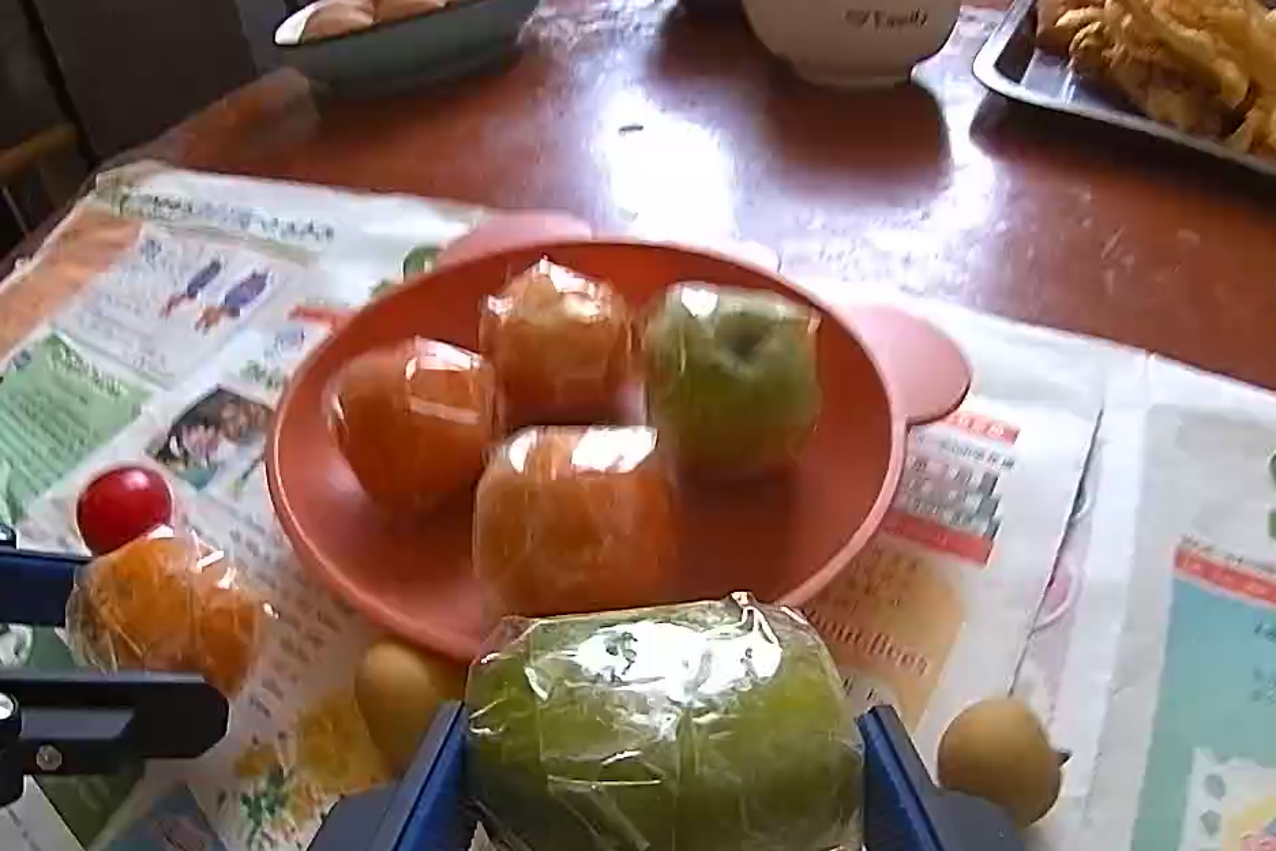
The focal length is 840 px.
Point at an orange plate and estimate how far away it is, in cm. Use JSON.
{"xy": [779, 538], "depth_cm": 17.8}
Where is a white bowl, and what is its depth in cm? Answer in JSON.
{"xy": [854, 15], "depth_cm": 31.4}
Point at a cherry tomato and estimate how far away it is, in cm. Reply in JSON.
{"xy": [127, 501], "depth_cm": 19.6}
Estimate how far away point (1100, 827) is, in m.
0.136
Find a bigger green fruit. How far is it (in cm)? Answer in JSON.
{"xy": [649, 760], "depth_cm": 9.4}
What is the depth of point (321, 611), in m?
0.189
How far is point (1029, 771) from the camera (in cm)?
12.9
